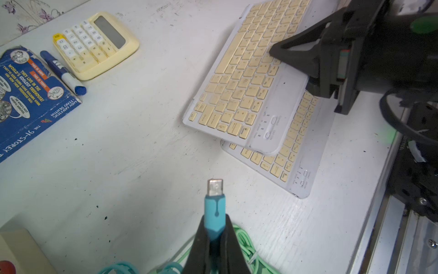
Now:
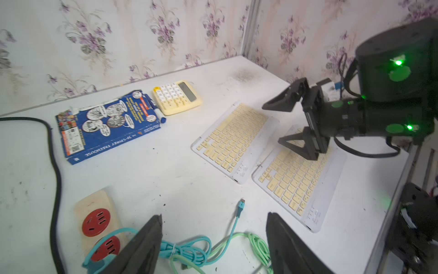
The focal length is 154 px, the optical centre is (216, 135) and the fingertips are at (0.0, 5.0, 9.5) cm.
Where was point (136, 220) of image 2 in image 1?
[70, 251]
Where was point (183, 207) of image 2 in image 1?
[133, 214]
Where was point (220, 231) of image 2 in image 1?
[186, 232]
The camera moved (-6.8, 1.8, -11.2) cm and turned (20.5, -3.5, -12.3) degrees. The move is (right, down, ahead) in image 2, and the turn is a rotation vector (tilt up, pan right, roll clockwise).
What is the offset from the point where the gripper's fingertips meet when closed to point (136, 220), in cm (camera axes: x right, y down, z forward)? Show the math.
Match in image 1: (70, 251)
Lens distortion: small
Without the rotation = (70, 251) rotated by (-20.5, 3.5, 12.3) degrees = (2, 306)
Disparity in x = 2 - 136 = -134 px
Pixels from centre = 2 - 216 = -214 px
Depth = (focal length * move right - pixels from centre * move ahead) / disparity = (154 * (-6.8) - (-214) * (-11.2)) / (-134) = (-1047.2 - 2396.8) / (-134) = -3444 / (-134) = 25.7 cm
Right of the camera: about -13.3 cm
Down from the camera: about 13.4 cm
From the fingertips = (right, down, depth) - fingertips = (-13.3, 13.4, 25.7) - (0.0, 5.0, 9.5) = (-13.3, 8.4, 16.2) cm
Would closing now pinch that exact spot? no
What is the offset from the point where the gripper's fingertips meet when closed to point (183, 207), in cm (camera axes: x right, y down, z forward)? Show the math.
Match in image 1: (133, 214)
Lens distortion: small
Without the rotation = (133, 214) rotated by (-20.5, 3.5, 12.3) degrees = (99, 271)
Disparity in x = 99 - 183 = -84 px
Pixels from centre = 99 - 216 = -117 px
Depth = (focal length * move right - pixels from centre * move ahead) / disparity = (154 * (-6.8) - (-117) * (-11.2)) / (-84) = (-1047.2 - 1310.4) / (-84) = -2357.6 / (-84) = 28.1 cm
Right of the camera: about -6.1 cm
Down from the camera: about 12.4 cm
From the fingertips = (right, down, depth) - fingertips = (-6.1, 12.4, 28.1) - (0.0, 5.0, 9.5) = (-6.1, 7.4, 18.6) cm
Would closing now pinch that exact spot? no
